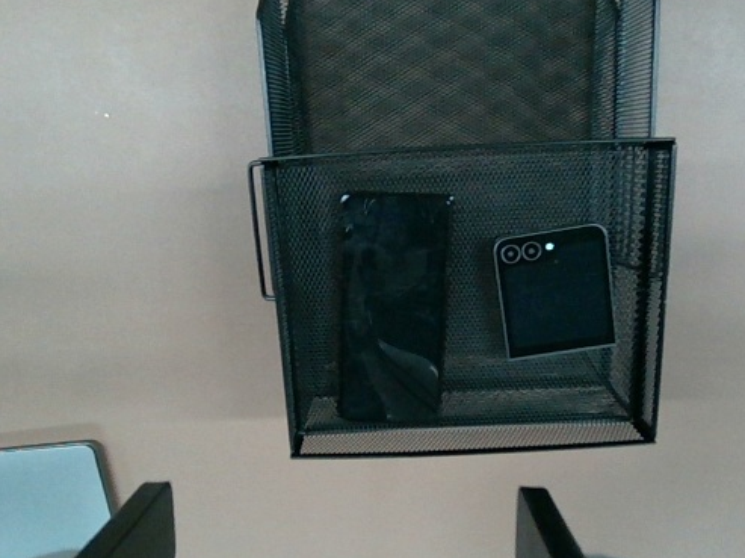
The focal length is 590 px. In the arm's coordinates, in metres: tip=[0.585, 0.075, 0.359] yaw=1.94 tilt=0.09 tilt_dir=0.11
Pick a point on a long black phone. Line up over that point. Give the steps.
Long black phone: at (393, 306)
Going straight down, the gripper lands at: (377, 309)
Gap right in the image ~ 0.010 m
Gap up in the image ~ 0.001 m
Image right, in the arm's axes = (cos(yaw), sin(yaw)) = (cos(1.94), sin(1.94)) = (-0.361, 0.933)
Image up, in the arm's axes = (-sin(yaw), cos(yaw)) = (-0.933, -0.361)
Move = gap right * image right + gap up * image up = 0.010 * (-0.361, 0.933) + 0.001 * (-0.933, -0.361) = (-0.005, 0.009) m
New position = tip + move = (0.585, 0.075) + (-0.005, 0.009) = (0.580, 0.084) m
Length of the move = sqrt((-0.005)**2 + 0.009**2) = 0.010 m
Lined up to begin with (within 0.02 m)? 0.010 < 0.02, so yes
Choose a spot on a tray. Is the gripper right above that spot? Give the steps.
Tray: at (461, 195)
Going straight down, the gripper lands at: (377, 309)
Gap right in the image ~ 0.055 m
Gap up in the image ~ 0.072 m
Image right, in the arm's axes = (cos(yaw), sin(yaw)) = (cos(1.94), sin(1.94)) = (-0.361, 0.933)
Image up, in the arm's axes = (-sin(yaw), cos(yaw)) = (-0.933, -0.361)
Move = gap right * image right + gap up * image up = 0.055 * (-0.361, 0.933) + 0.072 * (-0.933, -0.361) = (-0.087, 0.025) m
New position = tip + move = (0.585, 0.075) + (-0.087, 0.025) = (0.498, 0.100) m
Length of the move = sqrt((-0.087)**2 + 0.025**2) = 0.091 m
Lined up (within 0.02 m)? 0.091 >= 0.02, so no
